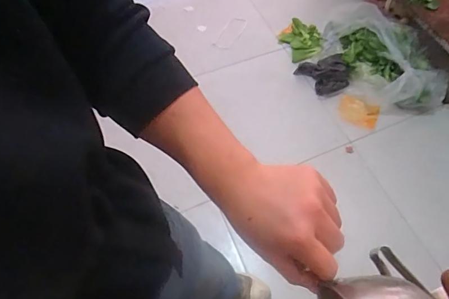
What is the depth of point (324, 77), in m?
1.730
